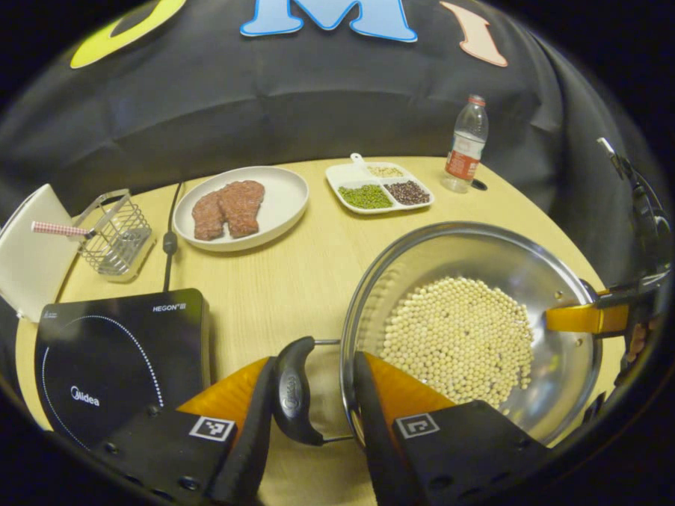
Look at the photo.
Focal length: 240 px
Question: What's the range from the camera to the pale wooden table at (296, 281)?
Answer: 26.5 cm

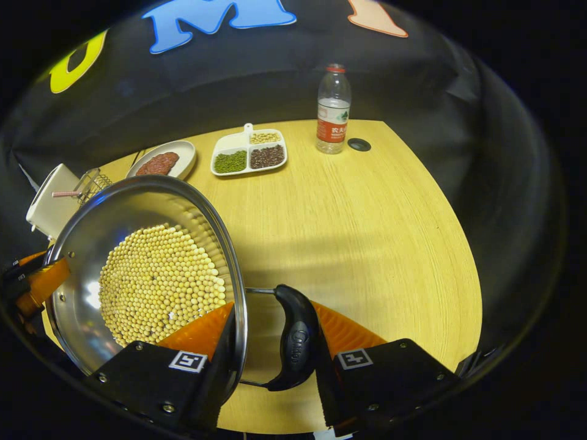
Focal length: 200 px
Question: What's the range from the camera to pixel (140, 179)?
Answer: 15.5 cm

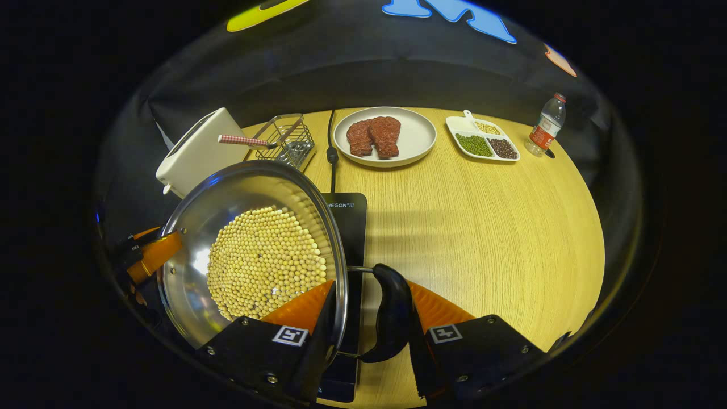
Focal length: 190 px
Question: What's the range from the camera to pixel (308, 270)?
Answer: 16.7 cm

